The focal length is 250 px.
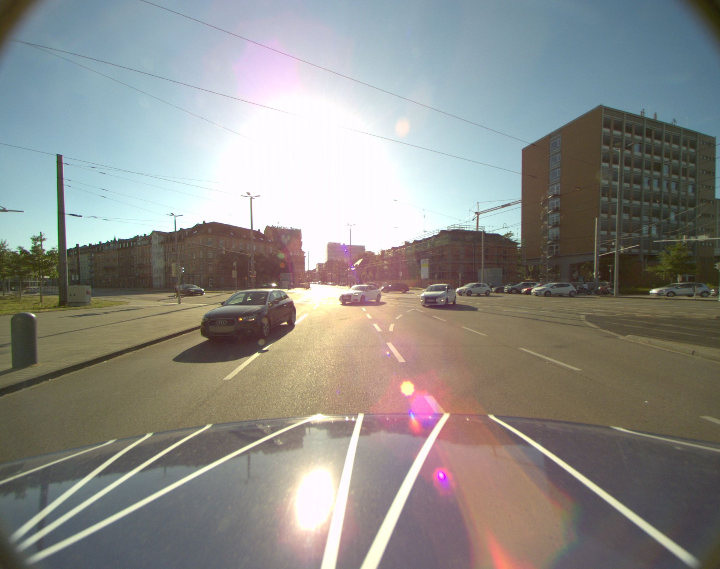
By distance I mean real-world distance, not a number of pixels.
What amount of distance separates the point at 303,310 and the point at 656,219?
86818 mm

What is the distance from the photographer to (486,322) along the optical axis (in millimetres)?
10717

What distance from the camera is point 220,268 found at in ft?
239

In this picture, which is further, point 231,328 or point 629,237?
point 629,237

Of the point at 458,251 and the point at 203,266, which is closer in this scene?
the point at 458,251

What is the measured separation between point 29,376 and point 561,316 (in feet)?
57.4

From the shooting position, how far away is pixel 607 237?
5462 cm

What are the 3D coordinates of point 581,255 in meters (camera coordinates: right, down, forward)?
(49.39, -7.06, 56.82)

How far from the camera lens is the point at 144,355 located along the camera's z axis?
620cm

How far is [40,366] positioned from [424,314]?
12.8m

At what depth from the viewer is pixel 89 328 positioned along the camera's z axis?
396 inches

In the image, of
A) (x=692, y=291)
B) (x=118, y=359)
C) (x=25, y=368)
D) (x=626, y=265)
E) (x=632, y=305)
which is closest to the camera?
(x=25, y=368)

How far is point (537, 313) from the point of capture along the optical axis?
13500mm

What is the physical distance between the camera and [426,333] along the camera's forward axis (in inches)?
325

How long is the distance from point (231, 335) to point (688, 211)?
4055 inches

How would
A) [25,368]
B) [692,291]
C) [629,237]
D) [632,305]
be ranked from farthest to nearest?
1. [629,237]
2. [692,291]
3. [632,305]
4. [25,368]

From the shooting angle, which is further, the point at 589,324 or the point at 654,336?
the point at 589,324

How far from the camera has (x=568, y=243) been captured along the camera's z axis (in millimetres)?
58973

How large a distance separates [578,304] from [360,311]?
15880mm

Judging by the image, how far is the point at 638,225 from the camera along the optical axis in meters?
57.6

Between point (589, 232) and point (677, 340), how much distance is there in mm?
63492

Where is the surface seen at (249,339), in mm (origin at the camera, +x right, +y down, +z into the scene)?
(-2932, 1369, 6632)

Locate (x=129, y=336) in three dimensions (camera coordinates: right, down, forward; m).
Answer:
(-7.45, 1.59, 8.13)
